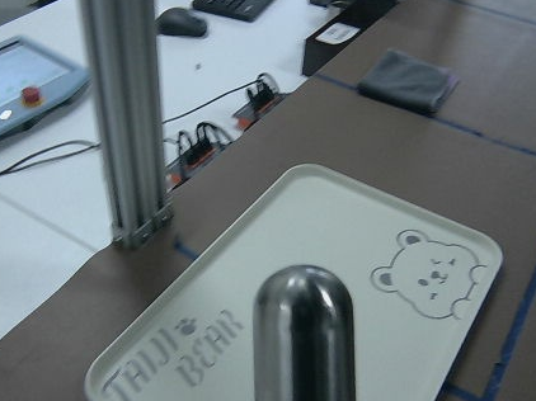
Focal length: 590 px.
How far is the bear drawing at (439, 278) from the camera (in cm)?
59.0
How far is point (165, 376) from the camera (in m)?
0.52
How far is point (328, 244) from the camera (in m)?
0.65
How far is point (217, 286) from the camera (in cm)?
59.6
